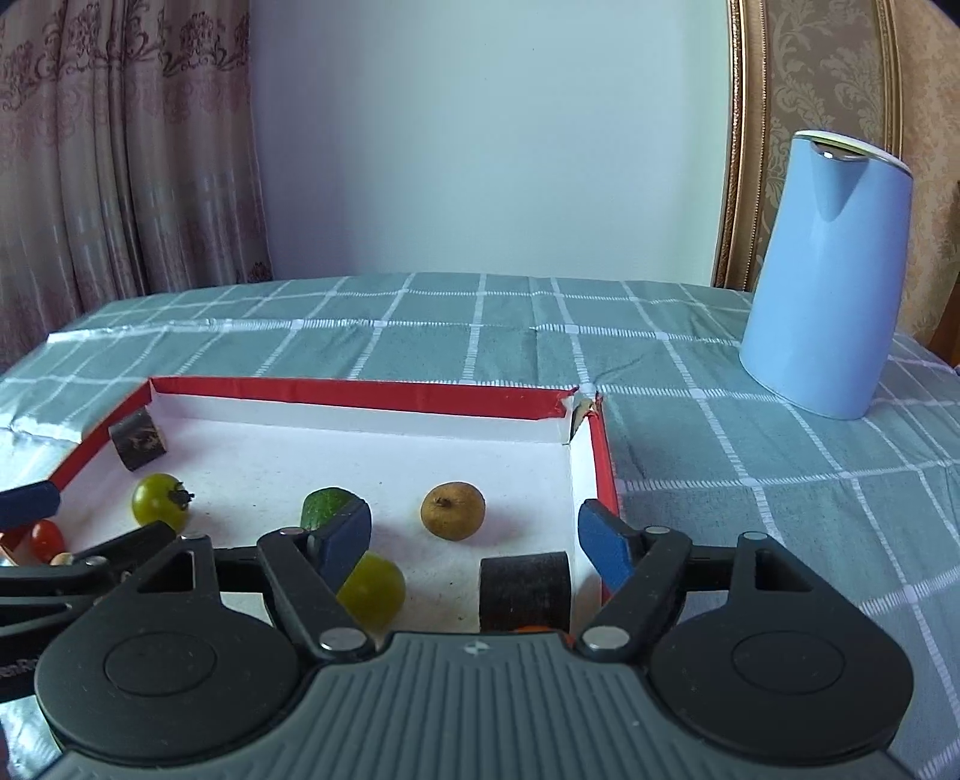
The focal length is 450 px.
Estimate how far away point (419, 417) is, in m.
0.271
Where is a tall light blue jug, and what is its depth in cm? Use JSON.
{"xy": [828, 282], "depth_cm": 26.4}
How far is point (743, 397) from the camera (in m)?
0.320
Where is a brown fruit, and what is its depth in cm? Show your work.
Position in the image: (453, 510)
Opposite edges: (425, 496), (482, 524)
Size in pixels = sqrt((482 - 425)^2 + (524 - 496)^2) = 64 px
True size ≈ 2.9 cm
Distance from the camera = focal length * true size / size in pixels = 450 * 2.9 / 64 = 20.4 cm
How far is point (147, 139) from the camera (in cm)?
69.3
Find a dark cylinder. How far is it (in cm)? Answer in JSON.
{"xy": [525, 591], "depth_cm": 15.0}
